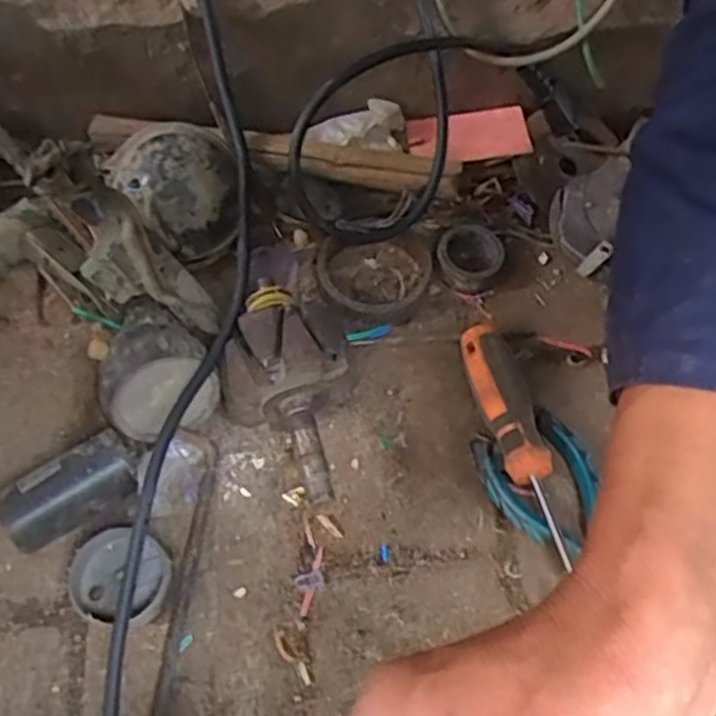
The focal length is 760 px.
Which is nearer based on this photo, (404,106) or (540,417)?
(540,417)

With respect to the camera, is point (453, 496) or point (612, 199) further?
point (612, 199)

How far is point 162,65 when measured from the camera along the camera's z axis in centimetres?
52.5

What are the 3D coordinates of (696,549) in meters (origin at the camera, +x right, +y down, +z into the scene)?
(0.094, 0.053, 0.210)

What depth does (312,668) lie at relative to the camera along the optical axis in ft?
1.39

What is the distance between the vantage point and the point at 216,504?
0.46 metres

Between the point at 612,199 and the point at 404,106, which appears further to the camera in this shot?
the point at 404,106

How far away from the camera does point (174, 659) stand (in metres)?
0.42

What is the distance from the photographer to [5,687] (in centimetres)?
41.5

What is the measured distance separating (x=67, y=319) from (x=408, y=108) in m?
0.30

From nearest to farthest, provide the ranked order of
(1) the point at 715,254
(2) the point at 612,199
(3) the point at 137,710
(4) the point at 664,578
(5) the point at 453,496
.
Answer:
1. (4) the point at 664,578
2. (1) the point at 715,254
3. (3) the point at 137,710
4. (5) the point at 453,496
5. (2) the point at 612,199

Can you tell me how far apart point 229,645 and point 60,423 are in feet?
0.59

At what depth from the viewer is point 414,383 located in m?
0.50

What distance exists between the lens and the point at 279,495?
1.535ft

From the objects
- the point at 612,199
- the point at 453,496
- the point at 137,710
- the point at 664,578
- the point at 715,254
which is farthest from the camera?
the point at 612,199

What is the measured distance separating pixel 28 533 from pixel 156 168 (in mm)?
224

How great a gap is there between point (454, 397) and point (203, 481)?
0.17 meters

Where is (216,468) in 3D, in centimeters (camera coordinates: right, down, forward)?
(-8.7, 6.8, 46.7)

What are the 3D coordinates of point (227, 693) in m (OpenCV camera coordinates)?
(-0.071, 0.184, 0.415)

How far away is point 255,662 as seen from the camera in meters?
0.42

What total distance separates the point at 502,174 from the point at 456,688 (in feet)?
1.46

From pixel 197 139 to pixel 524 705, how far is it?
0.39m

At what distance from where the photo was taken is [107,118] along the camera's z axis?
53.6 centimetres
